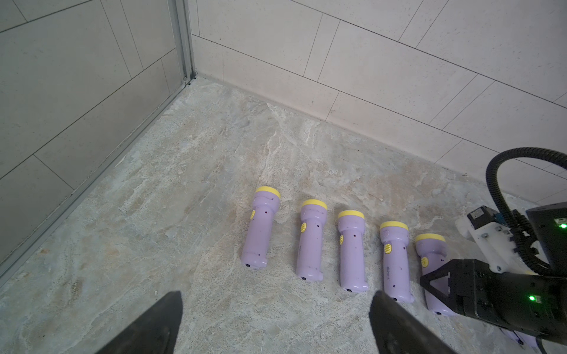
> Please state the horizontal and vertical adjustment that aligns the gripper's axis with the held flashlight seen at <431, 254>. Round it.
27 cm to the right; 17 cm down.
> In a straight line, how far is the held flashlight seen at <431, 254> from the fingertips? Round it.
About 38 cm.
